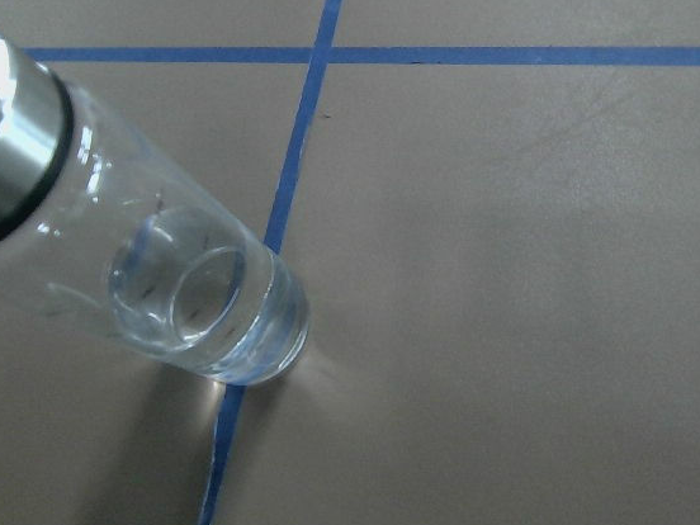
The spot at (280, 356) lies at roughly 25.1 centimetres from the camera.
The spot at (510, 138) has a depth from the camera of 27.2 centimetres.
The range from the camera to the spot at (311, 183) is 29.2 centimetres.
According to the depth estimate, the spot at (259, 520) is 24.6 centimetres from the camera.
